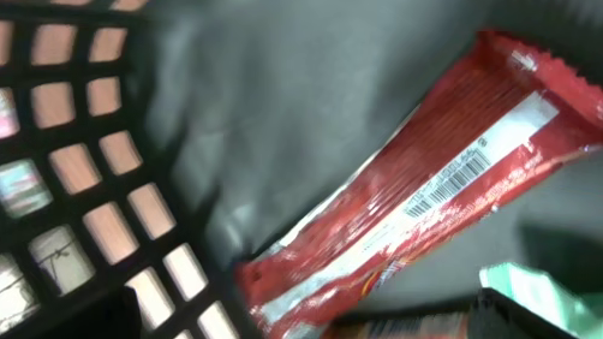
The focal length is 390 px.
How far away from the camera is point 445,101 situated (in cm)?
12.4

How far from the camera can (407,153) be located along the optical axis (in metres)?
0.129

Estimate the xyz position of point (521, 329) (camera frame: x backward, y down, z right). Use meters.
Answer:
(-0.072, 0.030, 0.041)

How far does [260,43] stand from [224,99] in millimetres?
32

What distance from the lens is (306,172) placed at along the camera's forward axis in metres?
0.174

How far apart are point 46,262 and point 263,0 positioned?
134 millimetres

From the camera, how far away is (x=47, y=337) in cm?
6.8

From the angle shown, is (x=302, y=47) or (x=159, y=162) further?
(x=159, y=162)

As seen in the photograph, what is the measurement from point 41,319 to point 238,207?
0.092 meters

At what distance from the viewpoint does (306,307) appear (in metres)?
0.169

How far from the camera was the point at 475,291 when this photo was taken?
0.515ft

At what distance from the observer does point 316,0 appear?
0.484ft

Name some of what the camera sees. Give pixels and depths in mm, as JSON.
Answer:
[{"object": "red wrapper", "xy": [443, 183], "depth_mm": 124}, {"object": "pale green packet", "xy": [589, 303], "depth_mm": 124}]

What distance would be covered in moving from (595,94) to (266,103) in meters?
0.117

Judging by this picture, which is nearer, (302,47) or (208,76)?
(302,47)

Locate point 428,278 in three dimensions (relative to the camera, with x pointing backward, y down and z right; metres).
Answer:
(-0.164, 0.046, 0.054)

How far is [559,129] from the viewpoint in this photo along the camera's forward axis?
109 mm

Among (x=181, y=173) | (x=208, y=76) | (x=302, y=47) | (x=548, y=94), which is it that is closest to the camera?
(x=548, y=94)
